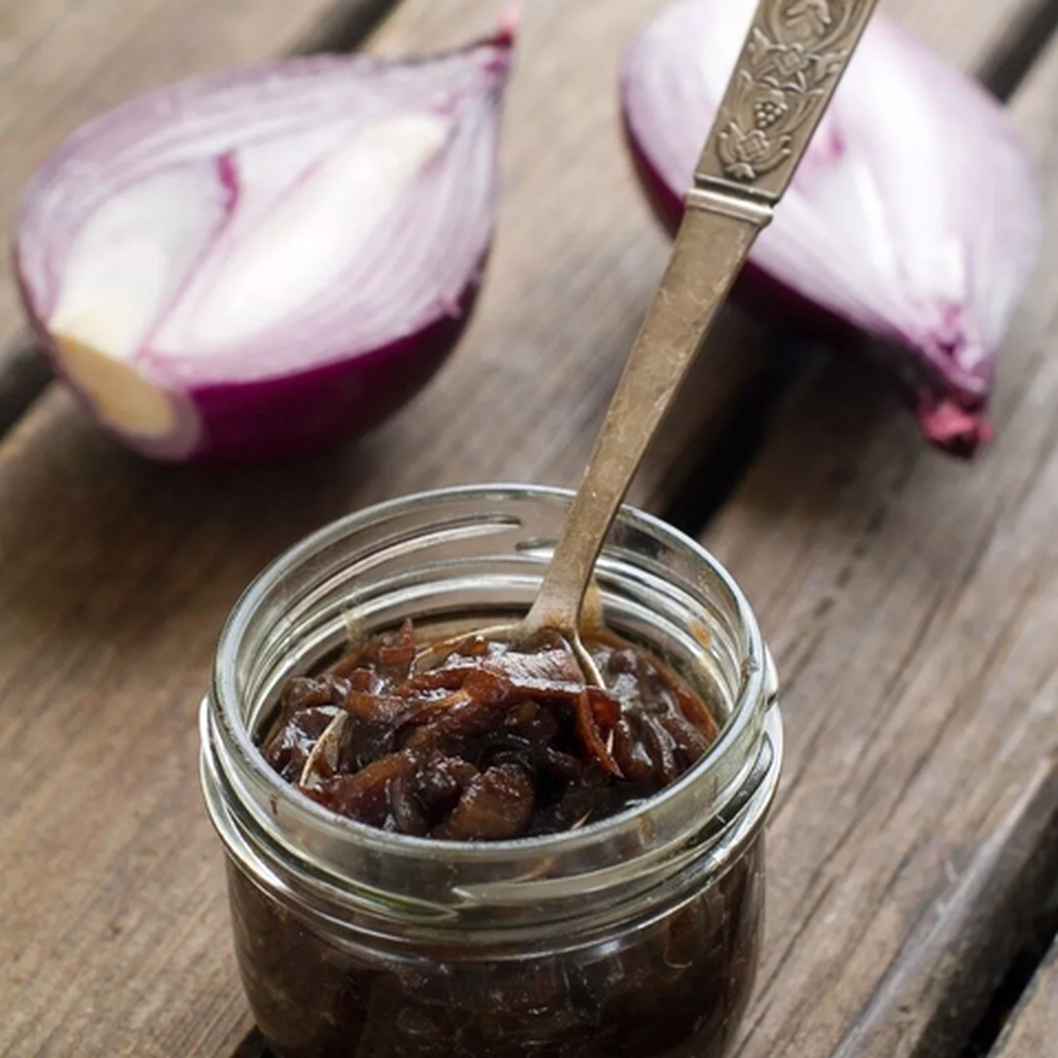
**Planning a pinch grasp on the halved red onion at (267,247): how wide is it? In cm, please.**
6.0 centimetres, roughly.

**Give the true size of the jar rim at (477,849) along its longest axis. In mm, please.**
Around 64 millimetres long.

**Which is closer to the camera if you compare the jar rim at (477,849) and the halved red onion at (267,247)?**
The jar rim is the nearer one.

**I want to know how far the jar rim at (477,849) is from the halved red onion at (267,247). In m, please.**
Roughly 0.157 metres.

